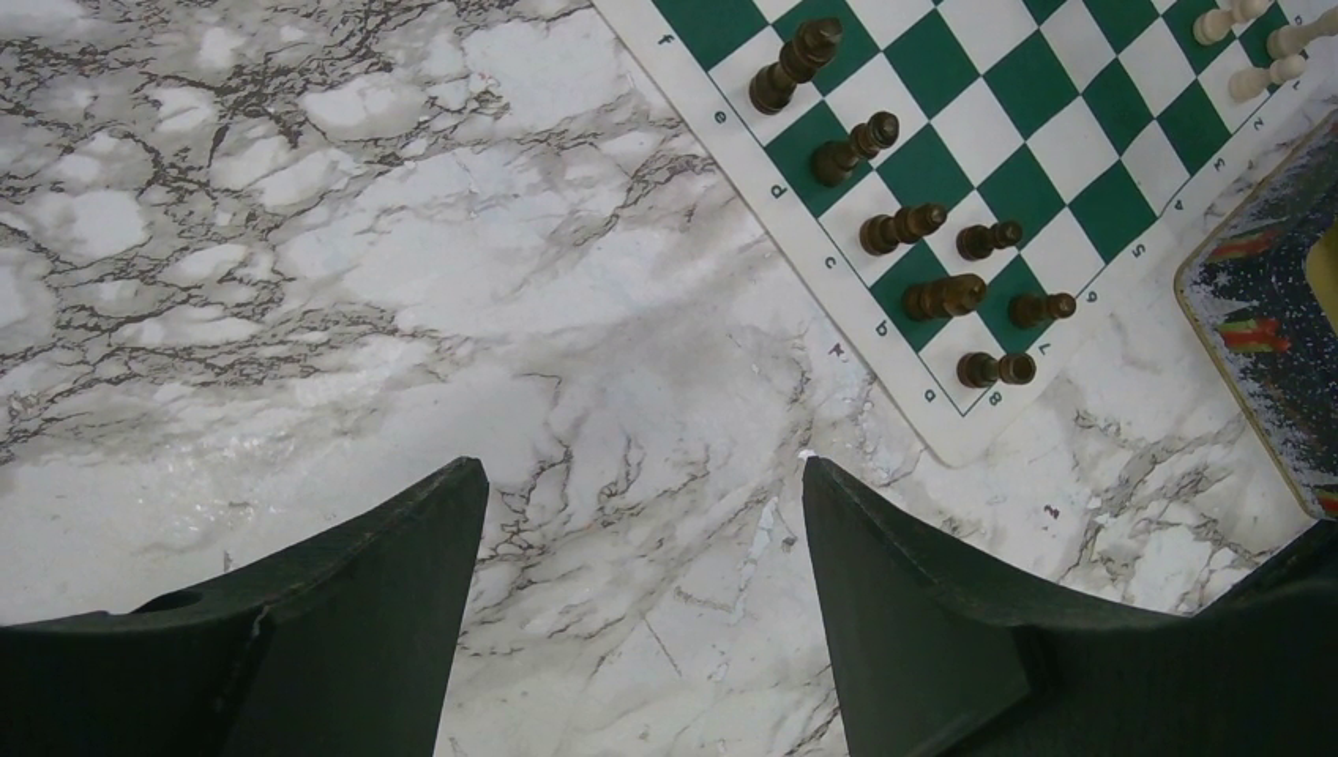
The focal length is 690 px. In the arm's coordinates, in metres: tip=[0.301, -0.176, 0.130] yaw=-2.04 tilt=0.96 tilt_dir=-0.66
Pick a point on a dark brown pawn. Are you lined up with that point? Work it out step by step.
Dark brown pawn: pixel (838, 156)
Where the gripper would land if it went straight down: (572, 453)
Offset right in the picture ≈ 0.102 m
Offset up in the picture ≈ 0.118 m
Picture right, in the arm's axes = (cos(yaw), sin(yaw)) = (cos(-2.04), sin(-2.04)) = (-0.452, -0.892)
Picture up, in the arm's axes = (-sin(yaw), cos(yaw)) = (0.892, -0.452)
Move = offset right * picture right + offset up * picture up = 0.102 * (-0.452, -0.892) + 0.118 * (0.892, -0.452) = (0.059, -0.144) m
New position = tip + move = (0.301, -0.176) + (0.059, -0.144) = (0.360, -0.320) m
Distance to move = sqrt(0.059^2 + (-0.144)^2) = 0.156 m
Lined up (within 0.02 m)? 0.156 >= 0.02, so no
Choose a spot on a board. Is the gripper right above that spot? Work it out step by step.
Board: pixel (1080, 134)
Where the gripper would land if it went straight down: (572, 453)
Offset right in the picture ≈ 0.240 m
Offset up in the picture ≈ 0.150 m
Picture right, in the arm's axes = (cos(yaw), sin(yaw)) = (cos(-2.04), sin(-2.04)) = (-0.452, -0.892)
Picture up, in the arm's axes = (-sin(yaw), cos(yaw)) = (0.892, -0.452)
Move = offset right * picture right + offset up * picture up = 0.240 * (-0.452, -0.892) + 0.150 * (0.892, -0.452) = (0.025, -0.282) m
New position = tip + move = (0.301, -0.176) + (0.025, -0.282) = (0.326, -0.458) m
Distance to move = sqrt(0.025^2 + (-0.282)^2) = 0.283 m
Lined up (within 0.02 m)? 0.283 >= 0.02, so no
